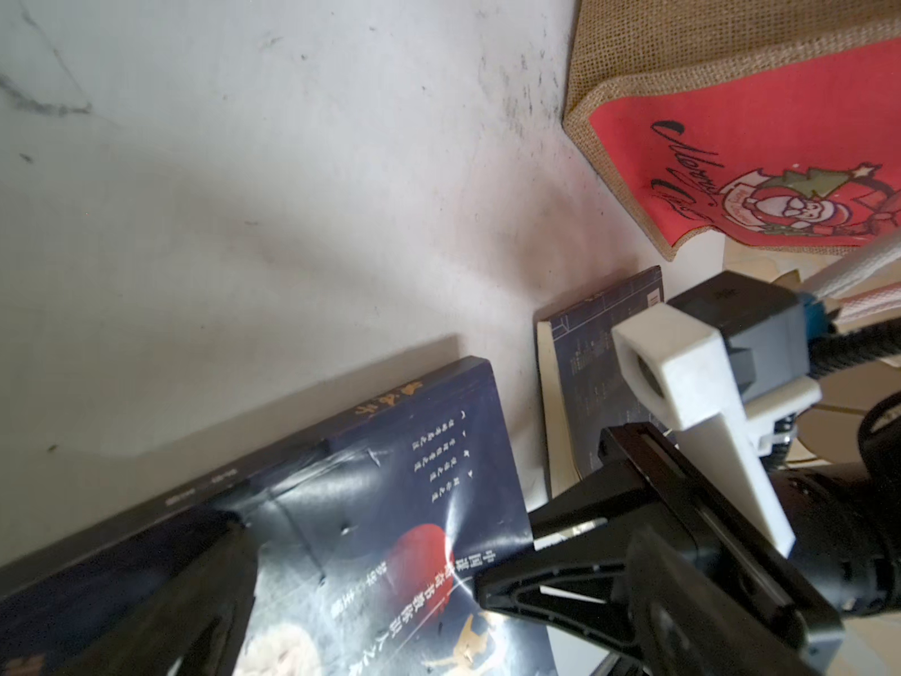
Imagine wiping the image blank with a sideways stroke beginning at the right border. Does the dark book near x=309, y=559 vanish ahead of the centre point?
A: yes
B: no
B
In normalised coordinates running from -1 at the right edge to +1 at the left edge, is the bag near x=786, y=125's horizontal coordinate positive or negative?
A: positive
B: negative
B
